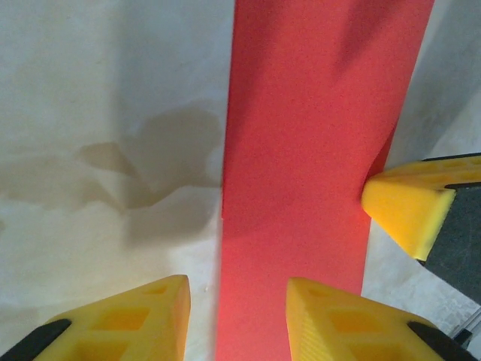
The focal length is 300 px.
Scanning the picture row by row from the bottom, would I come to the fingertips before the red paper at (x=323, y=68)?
yes
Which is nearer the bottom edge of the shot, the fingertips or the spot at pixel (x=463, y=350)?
the spot at pixel (x=463, y=350)
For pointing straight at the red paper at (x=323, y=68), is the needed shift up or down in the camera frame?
up
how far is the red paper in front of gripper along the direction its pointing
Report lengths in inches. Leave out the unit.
1.8
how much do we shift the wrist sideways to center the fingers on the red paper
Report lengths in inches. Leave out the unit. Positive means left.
-1.2
